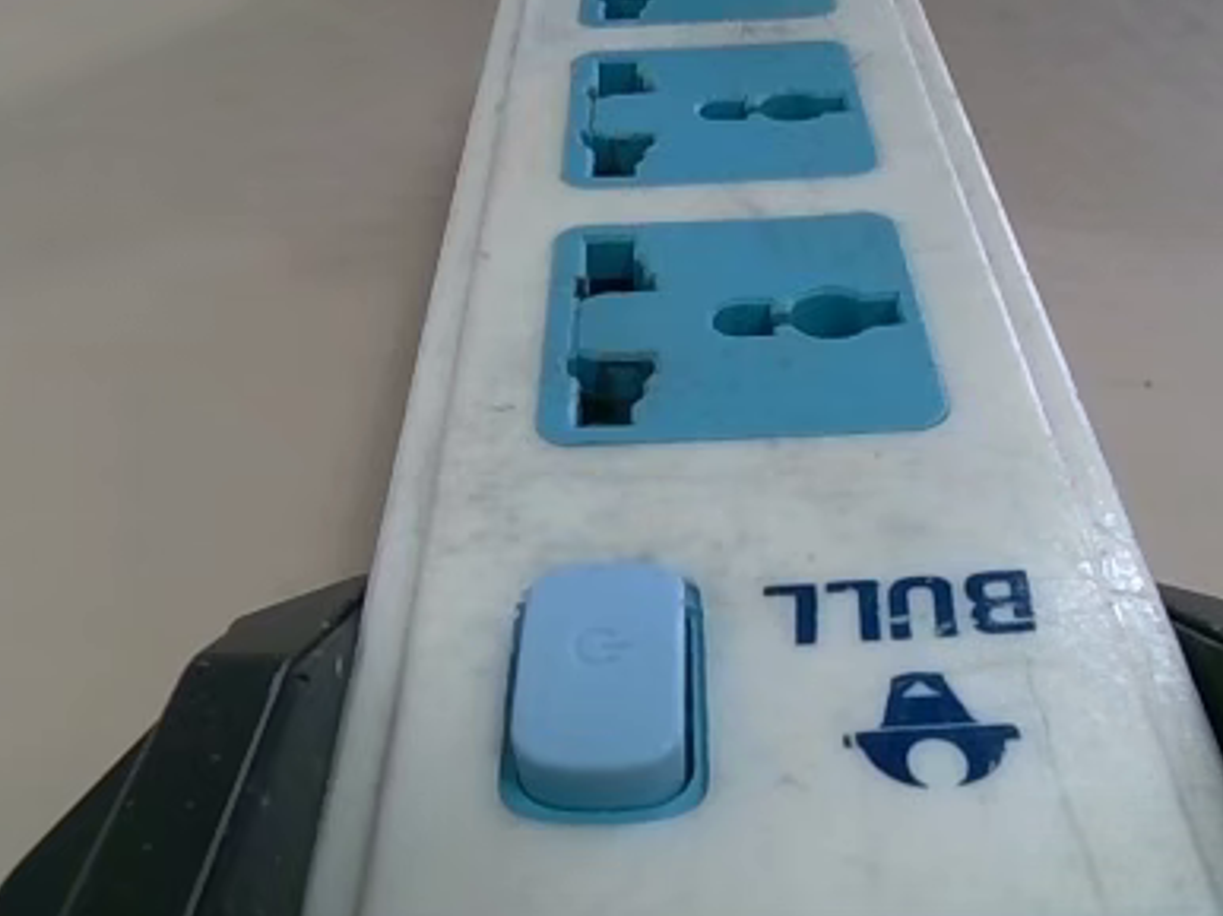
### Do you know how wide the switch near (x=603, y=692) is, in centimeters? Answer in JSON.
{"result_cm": 1.1}

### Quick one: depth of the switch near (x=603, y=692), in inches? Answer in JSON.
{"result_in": 3.0}

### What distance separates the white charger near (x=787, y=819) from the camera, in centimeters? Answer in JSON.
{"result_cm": 7.4}

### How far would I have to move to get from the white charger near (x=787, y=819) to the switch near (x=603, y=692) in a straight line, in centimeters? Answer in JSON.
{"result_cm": 1.3}

